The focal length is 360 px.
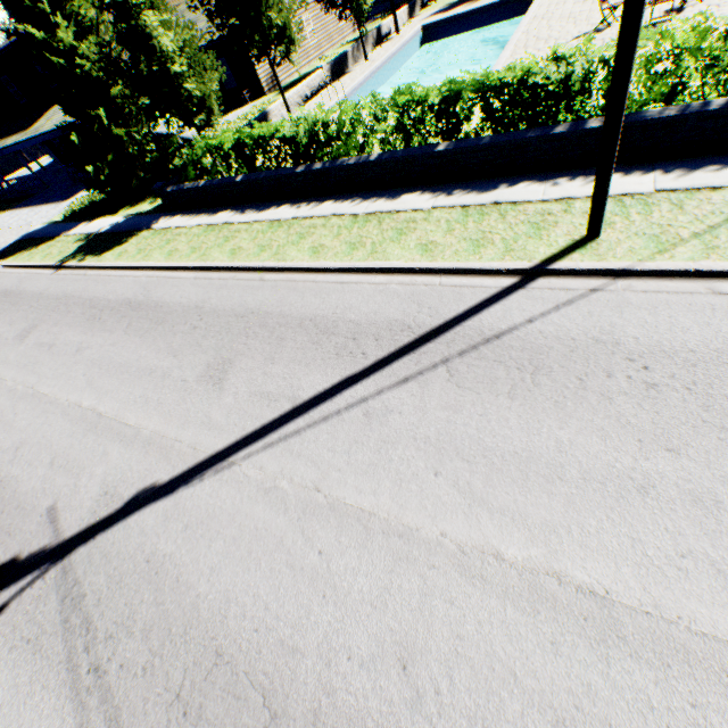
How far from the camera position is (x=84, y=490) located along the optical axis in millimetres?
5750

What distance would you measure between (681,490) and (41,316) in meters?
15.0

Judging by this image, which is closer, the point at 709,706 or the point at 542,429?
the point at 709,706

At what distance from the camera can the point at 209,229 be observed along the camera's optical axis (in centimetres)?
1127

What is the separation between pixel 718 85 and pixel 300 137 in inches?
346

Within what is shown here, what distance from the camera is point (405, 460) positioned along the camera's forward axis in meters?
4.49

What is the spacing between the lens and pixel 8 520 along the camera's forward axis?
5824 mm

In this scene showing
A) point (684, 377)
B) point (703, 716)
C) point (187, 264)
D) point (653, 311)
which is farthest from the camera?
point (187, 264)

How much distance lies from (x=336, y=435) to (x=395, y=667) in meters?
2.57

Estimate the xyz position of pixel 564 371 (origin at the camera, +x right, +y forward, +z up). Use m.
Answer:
(2.56, 4.65, -0.09)

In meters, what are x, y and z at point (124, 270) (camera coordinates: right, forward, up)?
(-7.55, 11.48, 2.96)

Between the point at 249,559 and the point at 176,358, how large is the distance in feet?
15.2

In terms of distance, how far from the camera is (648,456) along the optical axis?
12.2 feet

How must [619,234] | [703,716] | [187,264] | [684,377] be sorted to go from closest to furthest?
[703,716], [684,377], [619,234], [187,264]

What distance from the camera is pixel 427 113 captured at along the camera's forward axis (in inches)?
362

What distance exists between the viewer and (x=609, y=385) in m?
4.36

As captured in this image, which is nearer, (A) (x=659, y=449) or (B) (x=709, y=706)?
(B) (x=709, y=706)

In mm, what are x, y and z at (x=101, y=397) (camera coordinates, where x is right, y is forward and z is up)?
(-5242, 7277, -671)

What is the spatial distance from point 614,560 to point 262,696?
3.47 meters

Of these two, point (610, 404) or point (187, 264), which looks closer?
point (610, 404)

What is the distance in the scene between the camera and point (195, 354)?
7.30 m

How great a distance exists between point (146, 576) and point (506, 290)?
21.2ft

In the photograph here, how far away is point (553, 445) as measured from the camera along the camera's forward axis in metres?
4.09
